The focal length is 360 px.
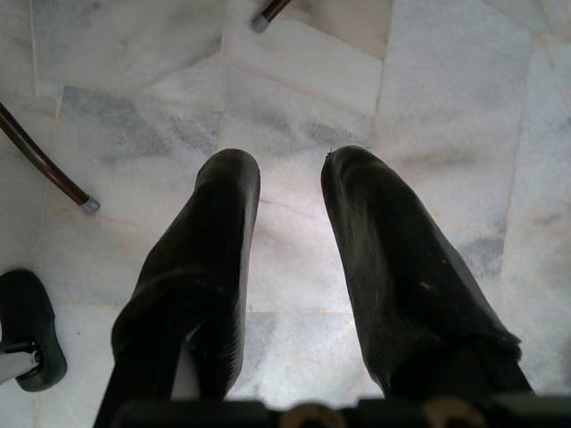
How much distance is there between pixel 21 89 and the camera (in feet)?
1.993

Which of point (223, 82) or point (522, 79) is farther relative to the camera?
point (522, 79)

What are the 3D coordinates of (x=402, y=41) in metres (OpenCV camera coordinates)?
(0.233, -0.329, 0.716)

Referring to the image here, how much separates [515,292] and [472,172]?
28.6cm

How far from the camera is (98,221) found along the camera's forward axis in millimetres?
616

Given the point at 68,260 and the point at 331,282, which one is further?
the point at 331,282

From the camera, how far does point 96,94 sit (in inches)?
24.51

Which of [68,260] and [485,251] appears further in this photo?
[485,251]

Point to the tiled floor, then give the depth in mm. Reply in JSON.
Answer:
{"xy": [445, 108], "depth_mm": 737}

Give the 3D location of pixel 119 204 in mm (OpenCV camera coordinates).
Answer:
(-285, -5, 622)

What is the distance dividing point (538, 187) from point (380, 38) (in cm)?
47.9

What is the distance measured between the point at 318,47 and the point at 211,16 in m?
0.201

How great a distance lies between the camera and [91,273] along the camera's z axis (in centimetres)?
61.8

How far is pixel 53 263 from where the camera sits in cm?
60.3

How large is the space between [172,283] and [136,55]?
664mm

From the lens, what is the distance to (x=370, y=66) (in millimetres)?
703

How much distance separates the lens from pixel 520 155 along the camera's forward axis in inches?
30.83

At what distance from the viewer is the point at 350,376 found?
70.5 cm
